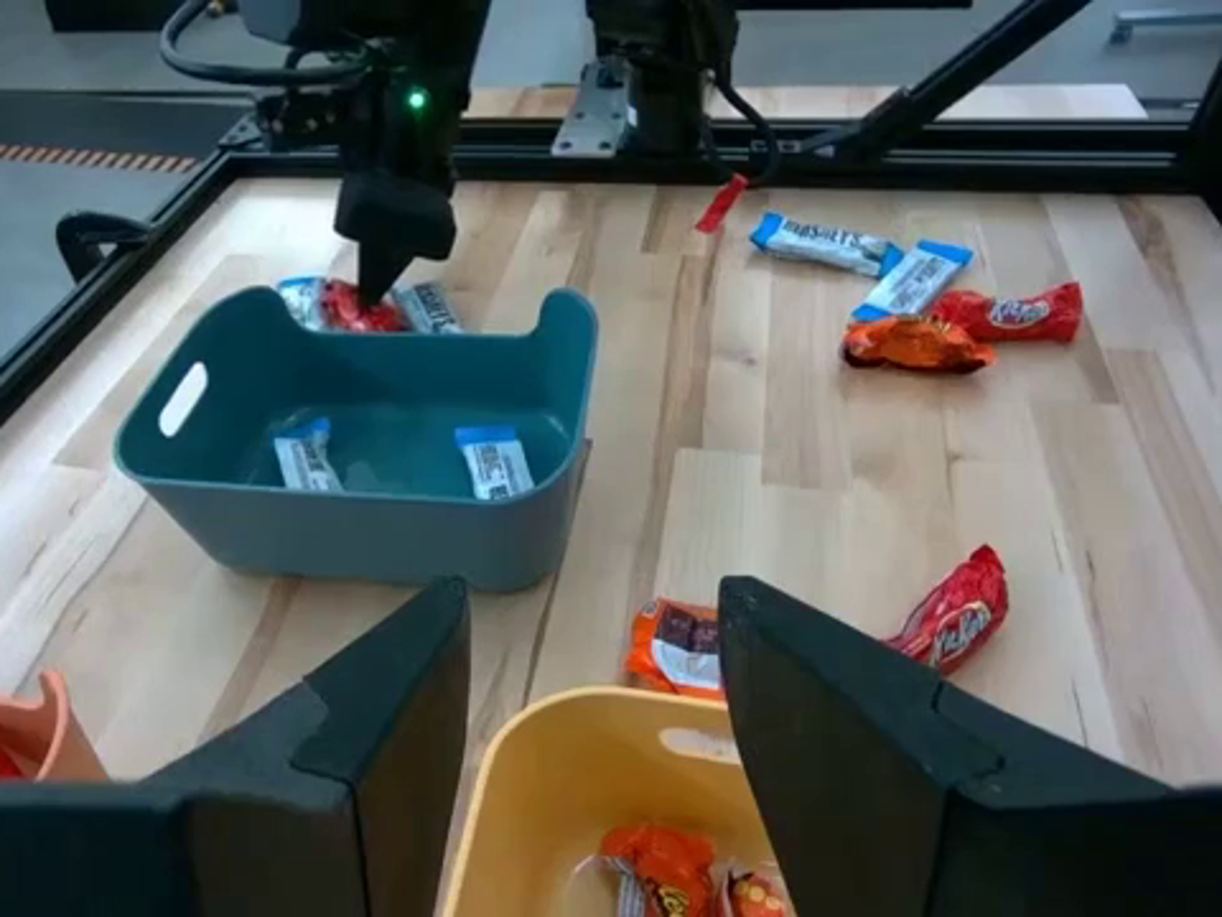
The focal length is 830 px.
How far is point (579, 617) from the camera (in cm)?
36.3
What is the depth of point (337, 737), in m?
0.065
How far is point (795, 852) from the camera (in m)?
0.083
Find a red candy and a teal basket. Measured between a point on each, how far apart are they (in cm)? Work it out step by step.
Red candy: at (1042, 317), depth ≈ 45.0 cm
Teal basket: at (255, 378), depth ≈ 44.2 cm
Difference in the image plane ≈ 43.1 cm
Depth difference = 45.0 - 44.2 = 0.8 cm
Straight-line distance = sqrt(difference in the image plane^2 + depth difference^2) = sqrt(43.1^2 + 0.8^2) = 43.1 cm
